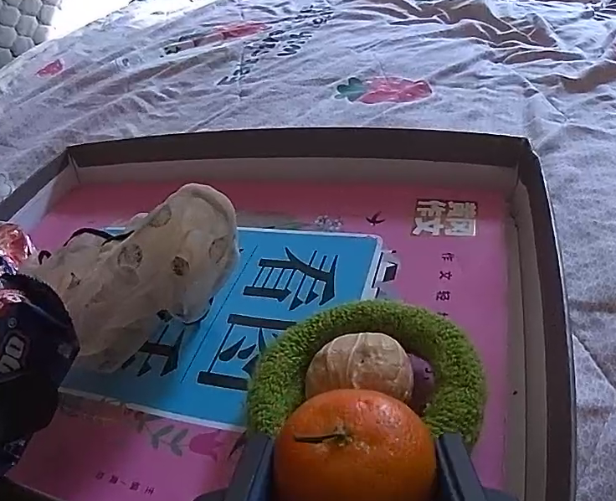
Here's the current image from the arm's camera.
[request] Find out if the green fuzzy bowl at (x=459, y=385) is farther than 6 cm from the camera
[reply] Yes
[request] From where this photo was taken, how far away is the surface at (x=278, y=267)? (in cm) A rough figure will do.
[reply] 23 cm
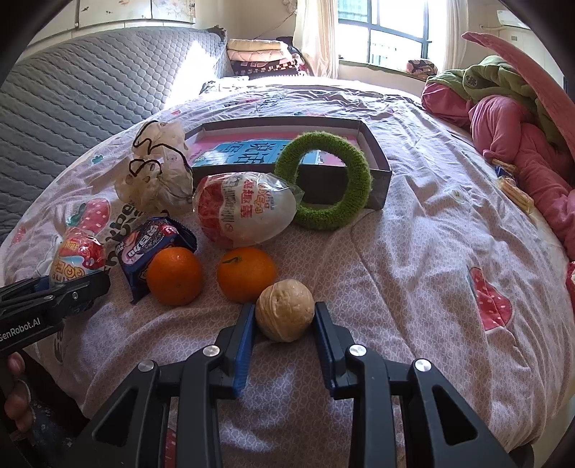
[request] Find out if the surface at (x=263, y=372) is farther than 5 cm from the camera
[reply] Yes
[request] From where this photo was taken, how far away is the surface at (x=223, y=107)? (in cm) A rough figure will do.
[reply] 54 cm
